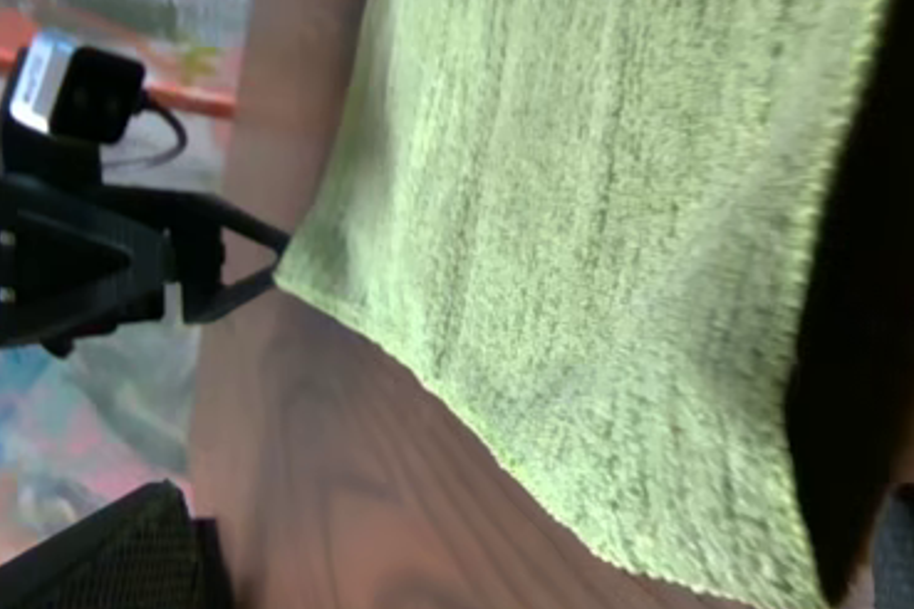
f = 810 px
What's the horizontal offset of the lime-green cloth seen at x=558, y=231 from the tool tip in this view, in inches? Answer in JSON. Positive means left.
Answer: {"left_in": -0.3}
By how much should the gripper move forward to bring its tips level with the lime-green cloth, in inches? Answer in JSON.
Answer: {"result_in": 3.7}
